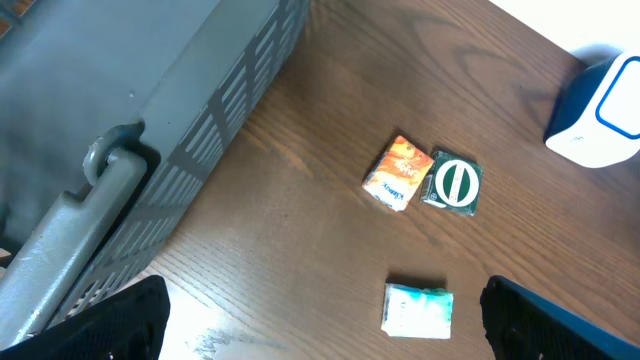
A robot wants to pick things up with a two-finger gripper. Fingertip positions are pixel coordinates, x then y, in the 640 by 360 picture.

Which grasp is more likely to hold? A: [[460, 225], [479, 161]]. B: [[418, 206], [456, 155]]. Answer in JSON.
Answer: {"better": "B", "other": "off_balance"}

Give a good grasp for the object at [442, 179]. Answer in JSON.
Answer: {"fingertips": [[419, 208], [429, 147]]}

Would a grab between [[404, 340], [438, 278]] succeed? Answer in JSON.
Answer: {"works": true}

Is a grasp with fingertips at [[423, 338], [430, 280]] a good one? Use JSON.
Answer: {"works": true}

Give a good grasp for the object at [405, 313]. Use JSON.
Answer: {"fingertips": [[408, 340], [414, 276]]}

